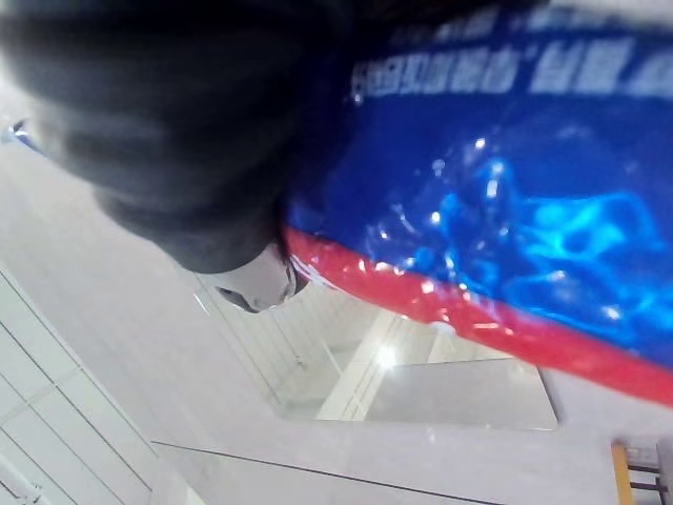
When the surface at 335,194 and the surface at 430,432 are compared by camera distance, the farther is the surface at 430,432.
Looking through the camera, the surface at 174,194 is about 2.4 inches away.
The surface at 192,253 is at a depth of 3.1 inches.
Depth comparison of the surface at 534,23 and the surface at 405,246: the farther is the surface at 405,246.
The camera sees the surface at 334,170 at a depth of 2.5 inches.
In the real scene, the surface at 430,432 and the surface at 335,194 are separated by 24.8 inches, point to point.
